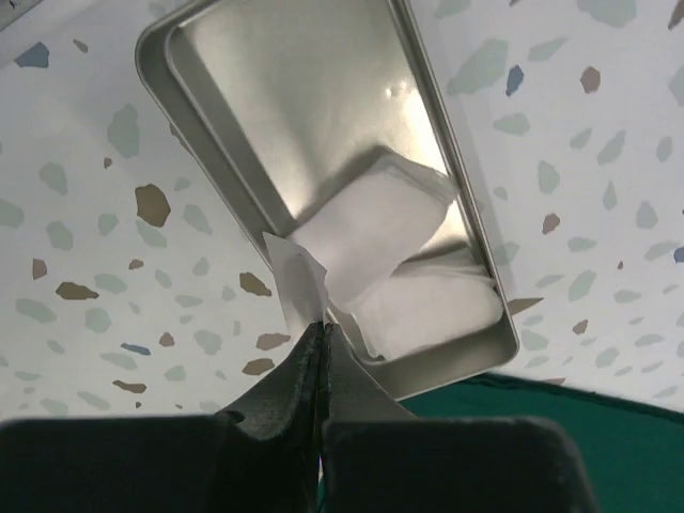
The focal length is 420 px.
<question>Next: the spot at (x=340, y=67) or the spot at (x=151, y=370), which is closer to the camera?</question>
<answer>The spot at (x=340, y=67).</answer>
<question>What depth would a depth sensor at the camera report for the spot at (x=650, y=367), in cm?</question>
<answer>Around 26.3 cm.</answer>
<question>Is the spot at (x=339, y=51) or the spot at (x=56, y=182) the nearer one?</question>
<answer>The spot at (x=339, y=51).</answer>
